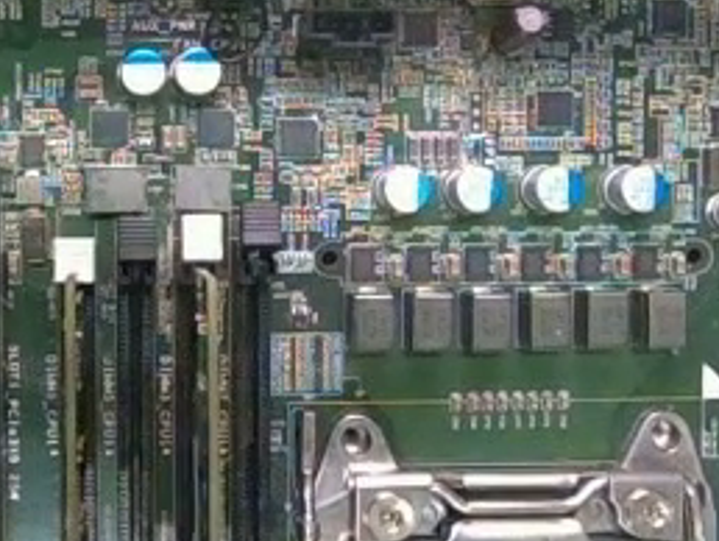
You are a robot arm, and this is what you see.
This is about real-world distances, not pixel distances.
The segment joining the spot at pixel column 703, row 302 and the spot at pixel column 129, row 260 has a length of 11 centimeters.
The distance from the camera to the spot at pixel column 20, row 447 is 19 centimeters.
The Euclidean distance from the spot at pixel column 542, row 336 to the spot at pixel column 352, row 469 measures 4 centimeters.
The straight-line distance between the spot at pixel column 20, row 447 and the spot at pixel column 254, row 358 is 4 centimeters.
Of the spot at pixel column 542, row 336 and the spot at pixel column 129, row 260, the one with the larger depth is the spot at pixel column 542, row 336.
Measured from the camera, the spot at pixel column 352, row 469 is 20 centimeters away.
